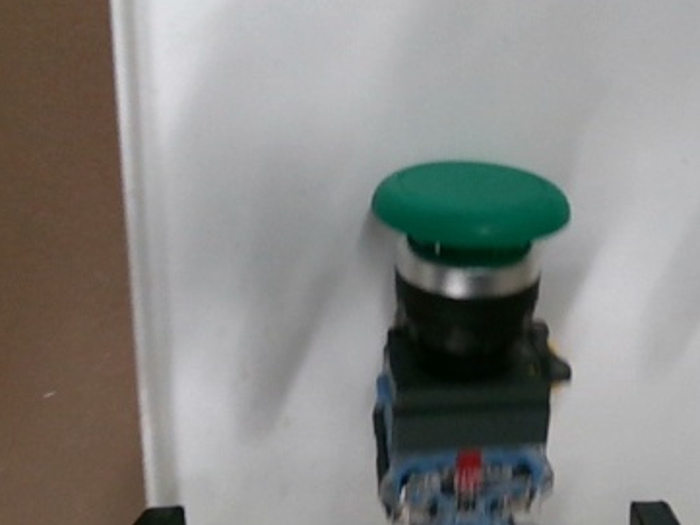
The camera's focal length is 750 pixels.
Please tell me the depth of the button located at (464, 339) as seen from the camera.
15.3 cm or so.

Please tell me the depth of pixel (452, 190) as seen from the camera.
15.3 cm or so.

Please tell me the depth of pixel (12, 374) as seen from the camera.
26.7 cm or so.

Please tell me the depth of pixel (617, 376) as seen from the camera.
19.1 cm or so.

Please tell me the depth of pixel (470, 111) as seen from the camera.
16.2 cm or so.

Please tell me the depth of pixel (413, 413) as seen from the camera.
15.4 cm or so.

